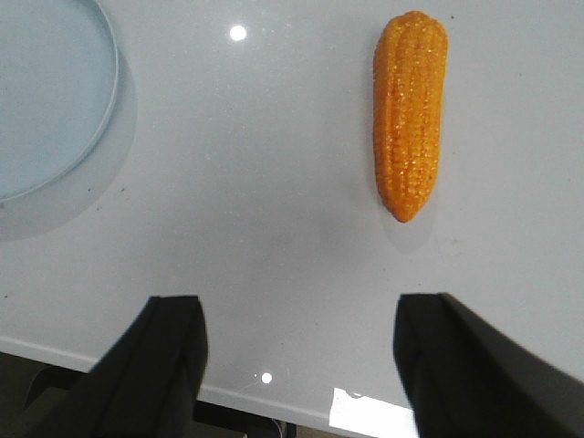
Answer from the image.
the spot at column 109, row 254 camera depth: 12.1 inches
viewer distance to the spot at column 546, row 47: 12.9 inches
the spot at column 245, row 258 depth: 12.0 inches
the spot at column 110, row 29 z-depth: 12.8 inches
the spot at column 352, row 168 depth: 12.4 inches
